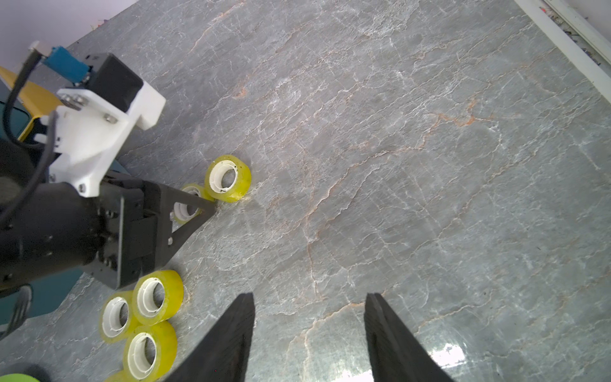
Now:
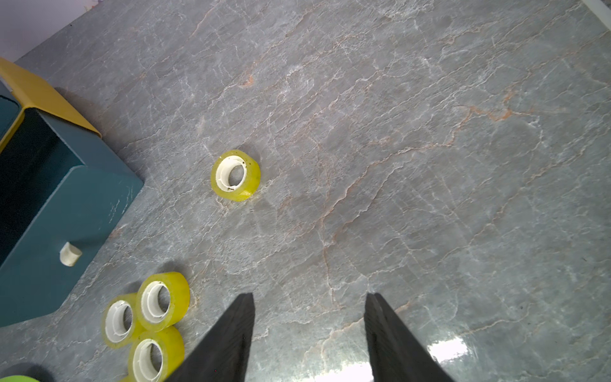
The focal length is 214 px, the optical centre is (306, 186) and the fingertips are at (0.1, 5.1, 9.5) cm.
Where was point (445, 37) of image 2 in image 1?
[417, 53]
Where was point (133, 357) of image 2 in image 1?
[128, 350]
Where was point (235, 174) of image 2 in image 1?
[228, 177]
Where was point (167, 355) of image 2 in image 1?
[160, 347]
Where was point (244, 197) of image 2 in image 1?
[235, 198]
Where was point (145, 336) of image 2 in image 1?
[140, 330]
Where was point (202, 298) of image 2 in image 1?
[195, 294]
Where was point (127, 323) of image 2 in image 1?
[123, 320]
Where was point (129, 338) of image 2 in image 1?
[125, 333]
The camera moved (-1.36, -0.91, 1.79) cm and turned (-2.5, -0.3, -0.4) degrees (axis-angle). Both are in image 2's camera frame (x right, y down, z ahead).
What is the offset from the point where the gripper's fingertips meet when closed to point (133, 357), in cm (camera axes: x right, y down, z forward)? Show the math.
In image 1: (128, 350)
Lens distortion: small
Corrected for the turn = (128, 350) rotated by (2.5, 0.3, 0.4) degrees = (134, 334)
Shift in y = 334 − 357 = -23 px
Pixels from centre = 334 − 186 = 148 px
Depth = (focal length × move down − pixels from centre × move ahead) ÷ shift = (214 × (-0.91) − 148 × 1.79) ÷ (-23) = (-194.74 − 264.92) ÷ (-23) = -459.66 ÷ (-23) = 20.0 cm
Right of the camera ≈ -16.2 cm
Down from the camera ≈ 14.9 cm
From the fingertips = (right, down, depth) − fingertips = (-16.2, 14.9, 20.0) − (0.1, 5.1, 9.5) = (-16.3, 9.8, 10.5) cm
Is that point where the fingertips would close? no
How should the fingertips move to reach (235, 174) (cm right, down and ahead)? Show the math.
In image 1: (228, 177)
Lens distortion: small
Corrected for the turn = (228, 177) rotated by (2.5, 0.3, 0.4) degrees = (229, 167)
Shift in y = 167 − 174 = -7 px, too small to triangulate
Depth by eye ≈ 23.7 cm
Right of the camera = (x − centre x) × depth ÷ focal length = (235 − 306) × 23.7 ÷ 214 = -7.9 cm
Down from the camera = (y − centre y) × depth ÷ focal length = (174 − 186) × 23.7 ÷ 214 = -1.3 cm
From the fingertips = (right, down, depth) − fingertips = (-7.9, -1.3, 23.7) − (0.1, 5.1, 9.5) = (-8.0, -6.4, 14.2) cm
Is that point where the fingertips would close? no
